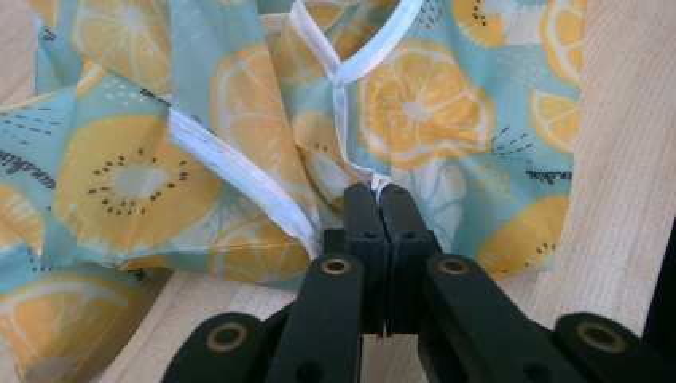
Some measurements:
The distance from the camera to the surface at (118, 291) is 10.9 centimetres.
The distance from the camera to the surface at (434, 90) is 13.9 centimetres.
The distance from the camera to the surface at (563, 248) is 10.4 centimetres.
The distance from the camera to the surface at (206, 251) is 10.3 centimetres.
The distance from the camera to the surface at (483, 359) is 4.9 centimetres.
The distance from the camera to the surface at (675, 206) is 12.2 centimetres.
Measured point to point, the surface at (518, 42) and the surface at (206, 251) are 14.2 centimetres apart.
